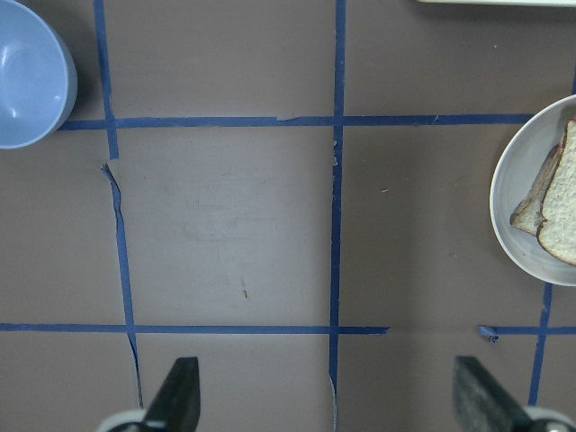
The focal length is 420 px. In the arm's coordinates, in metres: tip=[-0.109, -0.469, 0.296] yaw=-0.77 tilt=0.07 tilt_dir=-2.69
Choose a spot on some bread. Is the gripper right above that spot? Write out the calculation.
Bread: at (556, 229)
Spot straight below the gripper: (310, 219)
Gap right in the image ~ 0.255 m
Gap up in the image ~ -0.010 m
Image right, in the arm's axes = (cos(yaw), sin(yaw)) = (cos(-0.77), sin(-0.77)) = (0.718, -0.696)
Image up, in the arm's axes = (-sin(yaw), cos(yaw)) = (0.696, 0.718)
Move = gap right * image right + gap up * image up = 0.255 * (0.718, -0.696) + (-0.010) * (0.696, 0.718) = (0.176, -0.185) m
Goal = tip + move = (-0.109, -0.469) + (0.176, -0.185) = (0.067, -0.654) m
Distance to move = sqrt(0.176**2 + (-0.185)**2) = 0.255 m
Lined up (within 0.02 m)? 0.255 >= 0.02, so no
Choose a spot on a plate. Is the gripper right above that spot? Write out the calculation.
Plate: at (523, 157)
Spot straight below the gripper: (310, 219)
Gap right in the image ~ 0.224 m
Gap up in the image ~ 0.064 m
Image right, in the arm's axes = (cos(yaw), sin(yaw)) = (cos(-0.77), sin(-0.77)) = (0.718, -0.696)
Image up, in the arm's axes = (-sin(yaw), cos(yaw)) = (0.696, 0.718)
Move = gap right * image right + gap up * image up = 0.224 * (0.718, -0.696) + 0.064 * (0.696, 0.718) = (0.205, -0.110) m
Goal = tip + move = (-0.109, -0.469) + (0.205, -0.110) = (0.096, -0.579) m
Distance to move = sqrt(0.205**2 + (-0.110)**2) = 0.233 m
Lined up (within 0.02 m)? 0.233 >= 0.02, so no
